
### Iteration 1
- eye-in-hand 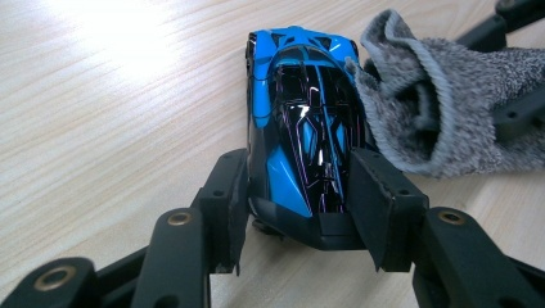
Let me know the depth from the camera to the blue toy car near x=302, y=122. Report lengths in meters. 0.104
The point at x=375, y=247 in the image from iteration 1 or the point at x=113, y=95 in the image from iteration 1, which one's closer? point at x=375, y=247 in the image from iteration 1

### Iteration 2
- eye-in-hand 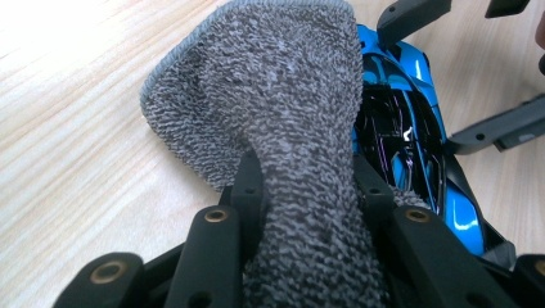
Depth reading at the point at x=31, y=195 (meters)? 0.113
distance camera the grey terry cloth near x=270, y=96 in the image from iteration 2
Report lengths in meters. 0.086
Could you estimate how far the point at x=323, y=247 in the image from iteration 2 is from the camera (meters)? 0.064
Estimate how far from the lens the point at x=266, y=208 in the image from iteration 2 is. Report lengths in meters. 0.072
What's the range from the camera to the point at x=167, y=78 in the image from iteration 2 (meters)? 0.101
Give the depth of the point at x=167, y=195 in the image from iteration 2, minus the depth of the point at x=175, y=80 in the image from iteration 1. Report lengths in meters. -0.048
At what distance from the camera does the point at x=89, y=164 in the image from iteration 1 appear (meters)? 0.136
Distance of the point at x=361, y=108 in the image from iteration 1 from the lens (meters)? 0.111
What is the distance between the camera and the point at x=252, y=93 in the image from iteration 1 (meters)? 0.127
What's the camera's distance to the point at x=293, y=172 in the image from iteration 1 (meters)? 0.097
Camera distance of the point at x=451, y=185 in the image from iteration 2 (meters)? 0.125
